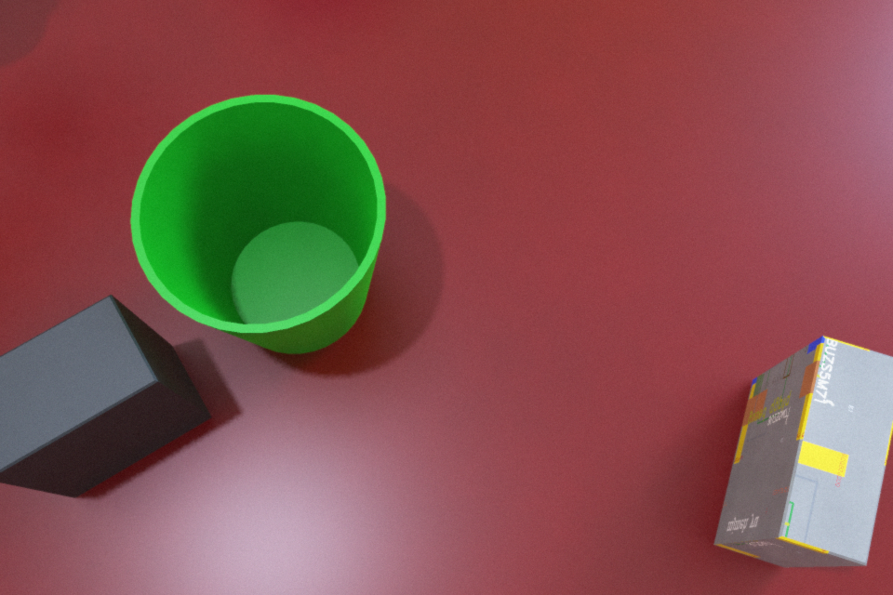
[request] Is the camera closer to the box seen at (90, 401) than to the spot at (848, 328)? Yes or no?
[reply] yes
[request] Give the 3D distance separating the box seen at (90, 401) and the cup seen at (262, 221). (in millimeters) No need to be exact. Number only.
[reply] 122
[request] Work out how far the cup seen at (262, 221) is from the camera's viewpoint. (in millimeters) No need to be exact. Number only.
[reply] 421
[request] How far do you reckon the spot at (316, 271) is from the spot at (590, 395), in millimeters? No need to be exact. Number only.
[reply] 131
[request] Which one is more in the foreground, the spot at (693, 144) or the spot at (766, 527)?
[reply] spot at (766, 527)
[request] What is the distance between the camera and the spot at (590, 395), in millimeters? No need to be exact. Number only.
[reply] 412
